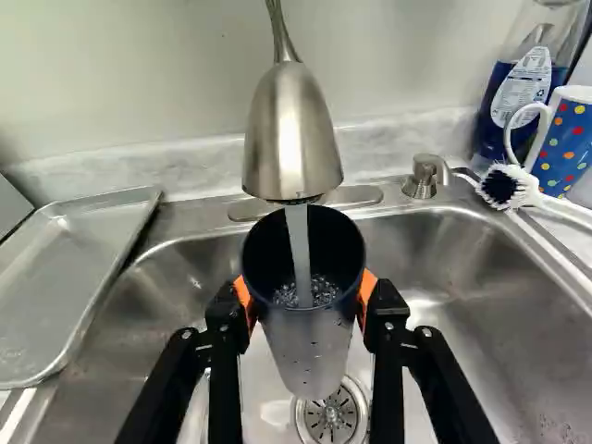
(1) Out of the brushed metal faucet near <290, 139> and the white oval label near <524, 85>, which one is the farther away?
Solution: The white oval label
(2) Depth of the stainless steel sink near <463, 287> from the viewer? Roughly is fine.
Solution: Roughly 15 inches
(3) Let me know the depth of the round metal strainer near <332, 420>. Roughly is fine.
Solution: Roughly 13 inches
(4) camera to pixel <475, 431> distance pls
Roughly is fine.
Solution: Roughly 3 inches
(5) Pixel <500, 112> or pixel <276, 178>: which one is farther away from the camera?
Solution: Pixel <500, 112>
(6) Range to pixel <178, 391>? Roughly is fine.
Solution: Roughly 4 inches
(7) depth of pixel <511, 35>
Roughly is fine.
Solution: Roughly 13 inches
